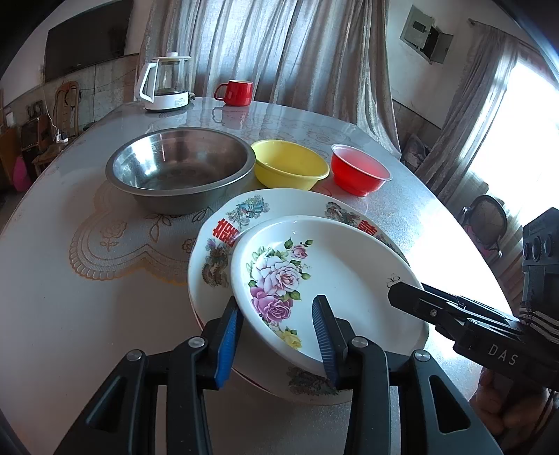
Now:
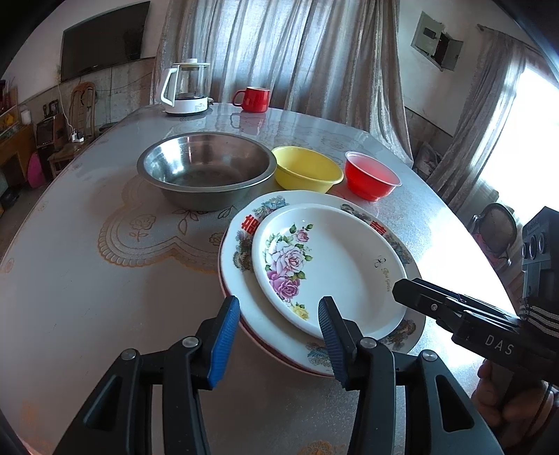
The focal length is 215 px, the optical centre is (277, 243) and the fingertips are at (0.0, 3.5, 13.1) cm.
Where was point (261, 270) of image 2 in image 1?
[241, 286]
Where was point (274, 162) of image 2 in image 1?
[253, 157]
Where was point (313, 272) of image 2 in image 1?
[310, 291]
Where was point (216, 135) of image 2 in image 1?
[191, 130]
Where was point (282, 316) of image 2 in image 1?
[262, 340]
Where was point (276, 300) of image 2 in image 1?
[257, 322]
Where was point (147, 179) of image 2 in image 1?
[115, 184]
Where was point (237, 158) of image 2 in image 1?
[213, 154]
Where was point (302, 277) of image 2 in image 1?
[296, 297]
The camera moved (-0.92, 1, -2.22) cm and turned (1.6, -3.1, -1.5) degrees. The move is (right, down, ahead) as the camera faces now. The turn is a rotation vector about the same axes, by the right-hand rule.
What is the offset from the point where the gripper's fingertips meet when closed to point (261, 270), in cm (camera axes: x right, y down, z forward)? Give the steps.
Match in image 1: (241, 286)
Lens distortion: small
With the camera's turn undone = (241, 286) rotated by (-1.6, 3.1, 1.5) degrees = (251, 291)
Shift in y = 291 − 270 = 21 px
Pixels from centre = 291 − 243 = 48 px
Depth = (focal length × move down − pixels from centre × move ahead) / shift = (215 × 1 − 48 × (-2.22)) / 21 = (215 − (-106.56)) / 21 = 321.56 / 21 = 15.3 cm
Right of the camera = (x − centre x) × depth / focal length = (261 − 277) × 15.3 / 215 = -1.1 cm
Down from the camera = (y − centre y) × depth / focal length = (270 − 243) × 15.3 / 215 = 1.9 cm
From the fingertips = (right, down, depth) − fingertips = (-1.1, 1.9, 15.3) − (0.0, 3.5, 13.1) = (-1.1, -1.6, 2.2) cm
Is that point where the fingertips would close? no
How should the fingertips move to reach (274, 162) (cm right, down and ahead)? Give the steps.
Match in image 1: (253, 157)
Lens distortion: small
With the camera's turn undone = (253, 157) rotated by (-1.6, 3.1, 1.5) degrees = (267, 164)
Shift in x = 267 − 274 = -7 px, too small to triangulate
Depth ≈ 25.3 cm
Right of the camera ≈ -0.3 cm
Down from the camera ≈ -10.1 cm
From the fingertips = (right, down, depth) − fingertips = (-0.3, -10.1, 25.3) − (0.0, 3.5, 13.1) = (-0.3, -13.6, 12.2) cm
Is that point where the fingertips would close? no
